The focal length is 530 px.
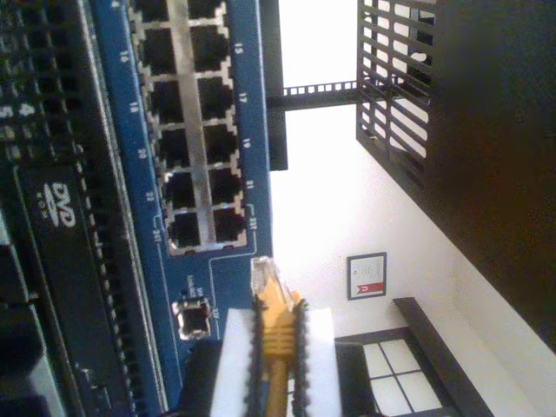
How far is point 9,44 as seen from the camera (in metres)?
0.129

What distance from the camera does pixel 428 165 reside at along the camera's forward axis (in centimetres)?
42.2

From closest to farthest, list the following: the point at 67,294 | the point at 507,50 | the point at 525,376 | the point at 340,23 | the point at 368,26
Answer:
1. the point at 67,294
2. the point at 507,50
3. the point at 368,26
4. the point at 340,23
5. the point at 525,376

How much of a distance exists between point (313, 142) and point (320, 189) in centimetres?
35.4

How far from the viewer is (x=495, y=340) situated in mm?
3761

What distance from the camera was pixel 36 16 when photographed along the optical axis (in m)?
0.128

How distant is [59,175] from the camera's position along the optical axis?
0.146 meters

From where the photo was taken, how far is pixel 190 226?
0.572 feet

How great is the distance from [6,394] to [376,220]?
12.567 feet

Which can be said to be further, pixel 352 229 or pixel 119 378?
pixel 352 229

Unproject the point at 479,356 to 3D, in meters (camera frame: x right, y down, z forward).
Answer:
(1.405, 1.076, 3.829)

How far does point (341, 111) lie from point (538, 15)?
3218mm

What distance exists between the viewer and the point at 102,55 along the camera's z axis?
0.144 meters

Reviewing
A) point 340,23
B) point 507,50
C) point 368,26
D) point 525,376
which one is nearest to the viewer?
point 507,50

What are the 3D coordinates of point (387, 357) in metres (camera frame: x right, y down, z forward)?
(0.754, 1.106, 3.902)

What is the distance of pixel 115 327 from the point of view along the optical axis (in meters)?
0.170

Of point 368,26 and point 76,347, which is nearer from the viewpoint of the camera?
point 76,347

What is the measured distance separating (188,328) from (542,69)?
21.5 cm

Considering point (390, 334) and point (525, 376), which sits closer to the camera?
point (525, 376)

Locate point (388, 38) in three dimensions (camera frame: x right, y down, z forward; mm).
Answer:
(92, -149, 470)

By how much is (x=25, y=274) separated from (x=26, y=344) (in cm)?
2.5

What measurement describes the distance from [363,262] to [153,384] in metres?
4.027

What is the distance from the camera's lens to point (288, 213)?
373.9cm
